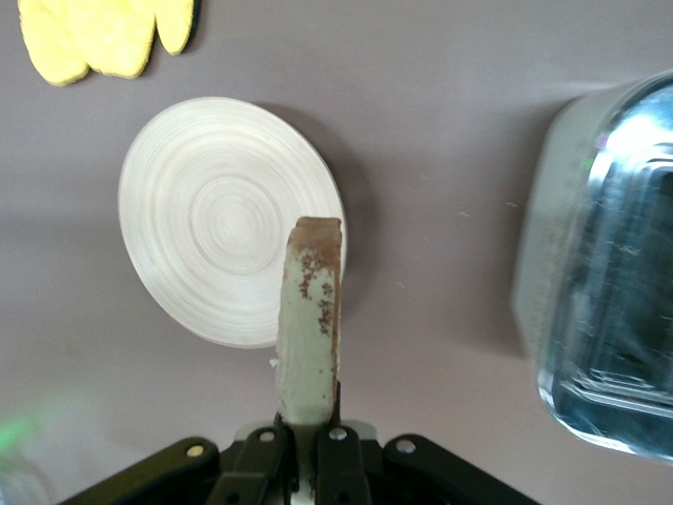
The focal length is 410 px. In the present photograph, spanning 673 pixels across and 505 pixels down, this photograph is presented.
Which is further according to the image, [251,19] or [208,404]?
[208,404]

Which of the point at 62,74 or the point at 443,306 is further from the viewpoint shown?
the point at 62,74

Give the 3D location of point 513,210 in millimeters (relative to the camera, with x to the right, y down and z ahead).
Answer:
(183, -45, 424)

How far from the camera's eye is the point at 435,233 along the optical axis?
45.4cm

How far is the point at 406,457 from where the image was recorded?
0.342 feet

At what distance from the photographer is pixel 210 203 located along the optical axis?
0.51 m

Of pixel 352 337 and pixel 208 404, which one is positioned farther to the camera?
pixel 208 404

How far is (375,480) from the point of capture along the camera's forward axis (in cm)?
10.6

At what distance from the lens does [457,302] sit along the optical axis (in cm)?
46.8

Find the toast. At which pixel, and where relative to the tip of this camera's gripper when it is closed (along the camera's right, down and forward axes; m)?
(309, 321), offset (0.002, -0.040, -0.043)

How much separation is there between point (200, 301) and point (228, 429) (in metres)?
0.23

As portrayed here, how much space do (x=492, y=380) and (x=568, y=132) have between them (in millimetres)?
299

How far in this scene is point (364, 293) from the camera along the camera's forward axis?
500 mm

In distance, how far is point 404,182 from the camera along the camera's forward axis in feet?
1.47

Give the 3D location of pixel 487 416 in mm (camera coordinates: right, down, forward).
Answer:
(182, 199, 497)

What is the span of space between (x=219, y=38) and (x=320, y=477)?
49.5 cm

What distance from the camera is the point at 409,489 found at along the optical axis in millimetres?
104

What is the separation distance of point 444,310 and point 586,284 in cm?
22.7
